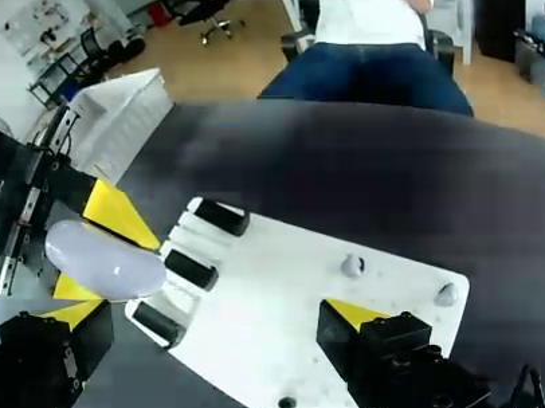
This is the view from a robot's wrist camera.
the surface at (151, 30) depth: 400.8 cm
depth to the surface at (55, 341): 5.5 cm
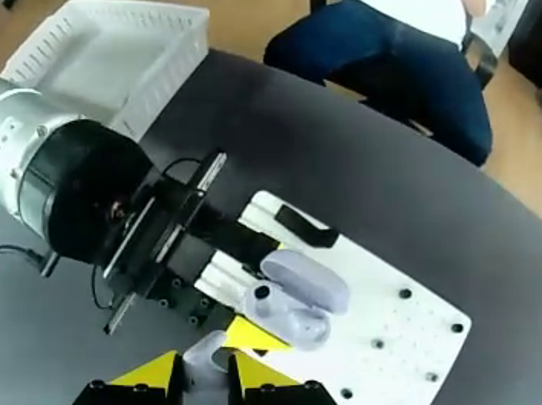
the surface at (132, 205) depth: 16.8 cm
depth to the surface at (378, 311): 31.8 cm
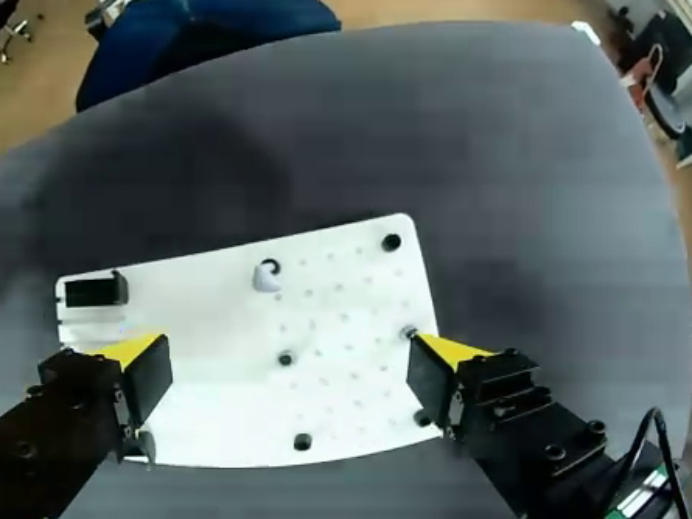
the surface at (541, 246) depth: 23.3 cm
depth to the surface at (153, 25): 53.9 cm
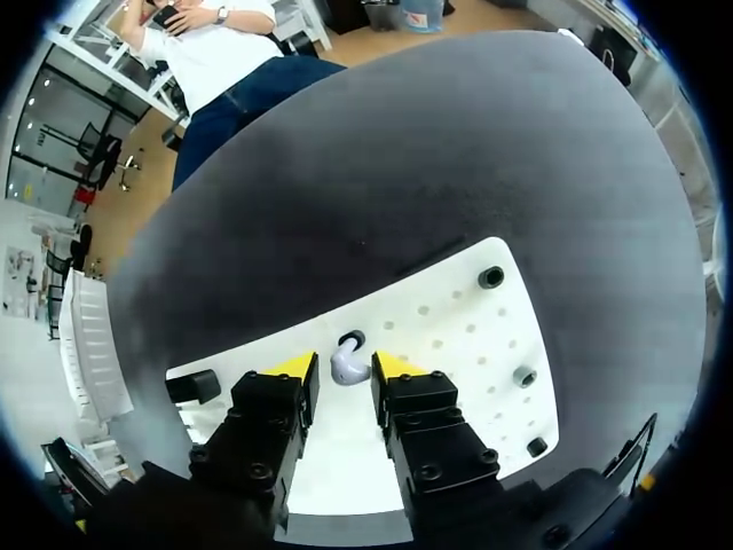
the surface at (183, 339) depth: 17.5 cm
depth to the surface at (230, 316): 16.3 cm
